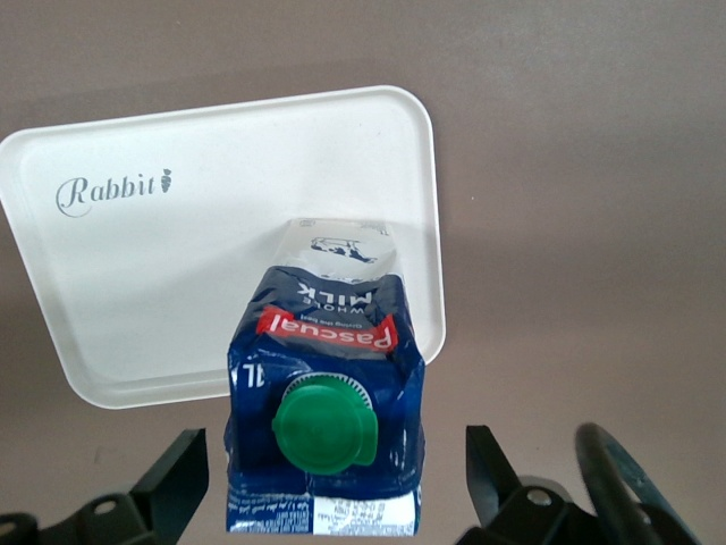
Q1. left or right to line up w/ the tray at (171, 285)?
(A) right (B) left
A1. B

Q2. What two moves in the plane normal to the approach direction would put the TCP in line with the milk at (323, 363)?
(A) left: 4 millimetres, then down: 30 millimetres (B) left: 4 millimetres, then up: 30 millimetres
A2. B

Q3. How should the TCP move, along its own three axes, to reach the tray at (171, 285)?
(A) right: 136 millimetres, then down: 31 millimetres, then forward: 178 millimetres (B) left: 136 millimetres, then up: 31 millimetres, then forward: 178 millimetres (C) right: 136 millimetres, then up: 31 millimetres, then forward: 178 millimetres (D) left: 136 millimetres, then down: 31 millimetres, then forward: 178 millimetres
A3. B

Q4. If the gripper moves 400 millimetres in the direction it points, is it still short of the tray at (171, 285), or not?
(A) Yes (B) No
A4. B

